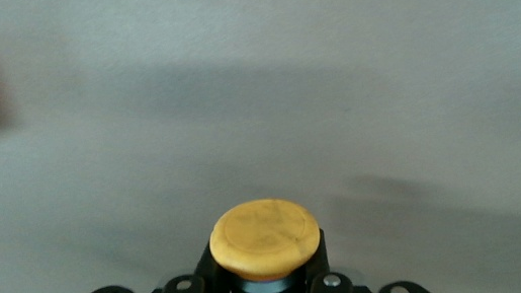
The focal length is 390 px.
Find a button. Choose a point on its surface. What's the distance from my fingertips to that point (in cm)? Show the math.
Where the fingertips would meet: pixel (268, 250), depth ≈ 16.4 cm
Button: pixel (263, 238), depth ≈ 13.8 cm
Ahead = object depth − fingertip depth = 13.8 − 16.4 = -2.6 cm
Right of the fingertips ≈ 0.0 cm
Down from the fingertips ≈ -1.4 cm
Total distance = √(ahead² + right² + down²) = √((-2.6)² + 0.0² + (-1.4)²) = 3.0 cm
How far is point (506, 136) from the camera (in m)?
0.198
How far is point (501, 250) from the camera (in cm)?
20.5
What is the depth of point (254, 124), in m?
0.230
